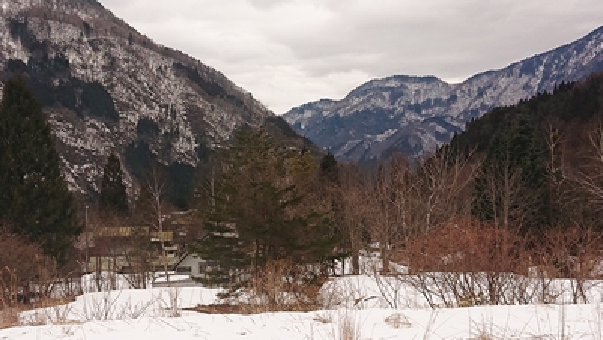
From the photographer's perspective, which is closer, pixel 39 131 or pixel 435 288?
pixel 435 288

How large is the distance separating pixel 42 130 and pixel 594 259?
28.7 m

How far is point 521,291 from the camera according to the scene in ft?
34.1

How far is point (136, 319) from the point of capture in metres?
7.03

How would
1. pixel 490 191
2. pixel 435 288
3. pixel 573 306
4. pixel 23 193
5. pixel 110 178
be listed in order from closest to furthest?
1. pixel 573 306
2. pixel 435 288
3. pixel 23 193
4. pixel 490 191
5. pixel 110 178

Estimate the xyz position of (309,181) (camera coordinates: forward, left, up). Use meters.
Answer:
(38.97, -0.32, -0.76)

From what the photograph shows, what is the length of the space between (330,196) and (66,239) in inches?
649

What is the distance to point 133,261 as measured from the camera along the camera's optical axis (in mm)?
38193

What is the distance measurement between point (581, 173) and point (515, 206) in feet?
29.1

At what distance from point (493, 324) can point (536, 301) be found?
3.91 m

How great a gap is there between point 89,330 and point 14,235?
80.5ft

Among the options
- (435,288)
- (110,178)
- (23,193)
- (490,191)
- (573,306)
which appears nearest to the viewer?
(573,306)

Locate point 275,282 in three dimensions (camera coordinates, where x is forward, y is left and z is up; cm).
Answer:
(985, 48, -190)

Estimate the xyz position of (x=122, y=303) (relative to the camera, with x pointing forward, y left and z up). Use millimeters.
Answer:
(10844, 3465, -2553)

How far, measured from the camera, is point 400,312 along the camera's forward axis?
7486mm

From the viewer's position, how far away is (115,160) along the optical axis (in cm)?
5404

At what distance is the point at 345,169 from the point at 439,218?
21.2m

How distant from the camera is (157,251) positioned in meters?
42.3

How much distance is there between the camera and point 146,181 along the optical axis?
51339mm

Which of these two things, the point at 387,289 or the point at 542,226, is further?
the point at 542,226

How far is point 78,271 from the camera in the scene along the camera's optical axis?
34.7 m

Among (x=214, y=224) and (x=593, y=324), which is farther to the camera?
(x=214, y=224)

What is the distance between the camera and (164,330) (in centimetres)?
624
